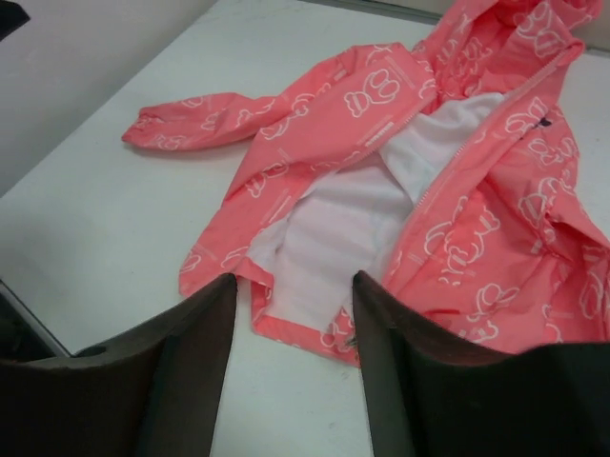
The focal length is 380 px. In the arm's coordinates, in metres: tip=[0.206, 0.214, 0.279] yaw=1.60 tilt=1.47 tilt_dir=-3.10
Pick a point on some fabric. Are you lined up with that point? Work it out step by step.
Fabric: at (420, 167)
Where the gripper would land if lowered straight down: (360, 398)
Error right in the image ≈ 0.094 m
Error up in the image ≈ 0.225 m
Image right, in the arm's axes = (cos(yaw), sin(yaw)) = (cos(1.60), sin(1.60)) = (-0.029, 1.000)
Image up, in the arm's axes = (-sin(yaw), cos(yaw)) = (-1.000, -0.029)
Move = error right × image right + error up × image up = 0.094 × (-0.029, 1.000) + 0.225 × (-1.000, -0.029) = (-0.228, 0.087) m
New position = tip + move = (0.206, 0.214) + (-0.228, 0.087) = (-0.022, 0.301) m
Length of the move = √((-0.228)² + 0.087²) = 0.244 m
Lined up (within 0.02 m)? 0.244 ≥ 0.02, so no
